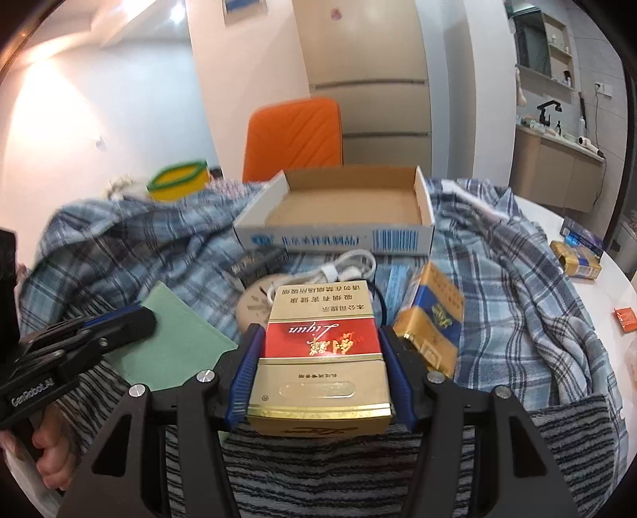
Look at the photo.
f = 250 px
The distance from the camera to the small black box seen at (258, 262) comes out to 25 cm.
The distance between the lens and the orange chair seen at (294, 139) is 64 cm.
Between the beige round disc seen at (254, 307) and the open cardboard box seen at (338, 240), the one more in the foreground is the beige round disc.
Measured in 3D, the distance from the blue-gold pack seen at (434, 318) to the orange chair seen at (294, 139) is 65 cm.
The camera sees the yellow bowl seen at (179, 183) at a depth of 41 cm.
Relative to the camera, the blue-gold pack seen at (434, 318) sits at a depth of 15 cm.
